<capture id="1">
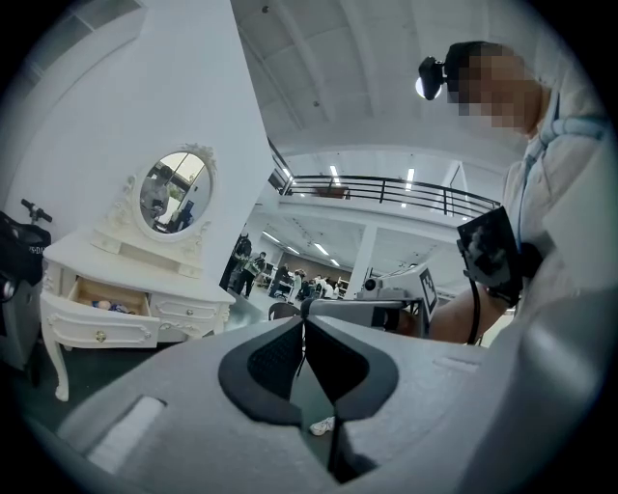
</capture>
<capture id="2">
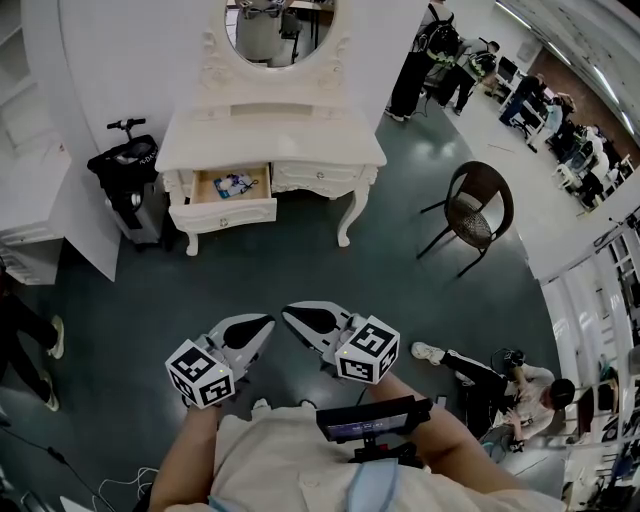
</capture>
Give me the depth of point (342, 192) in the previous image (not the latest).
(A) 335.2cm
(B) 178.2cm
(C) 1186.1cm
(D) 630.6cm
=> (A)
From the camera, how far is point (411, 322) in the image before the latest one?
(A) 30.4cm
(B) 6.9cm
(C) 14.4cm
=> (C)
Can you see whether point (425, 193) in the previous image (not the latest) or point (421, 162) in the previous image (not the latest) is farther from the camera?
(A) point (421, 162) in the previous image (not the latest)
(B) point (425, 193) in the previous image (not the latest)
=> (A)
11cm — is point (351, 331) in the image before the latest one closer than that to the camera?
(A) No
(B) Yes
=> (B)
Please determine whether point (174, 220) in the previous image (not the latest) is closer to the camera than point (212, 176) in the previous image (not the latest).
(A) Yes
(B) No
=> (A)
